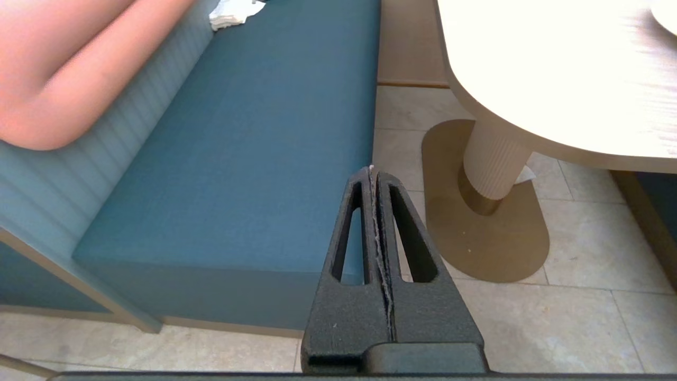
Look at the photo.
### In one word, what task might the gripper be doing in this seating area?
Cleaning

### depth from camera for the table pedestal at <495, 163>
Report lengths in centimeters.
97.2 cm

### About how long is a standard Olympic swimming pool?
50 metres

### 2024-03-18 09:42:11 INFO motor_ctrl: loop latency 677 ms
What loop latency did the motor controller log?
677 ms

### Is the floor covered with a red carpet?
No, it's pale tile

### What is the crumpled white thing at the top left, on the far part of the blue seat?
Looks like a crumpled tissue or napkin

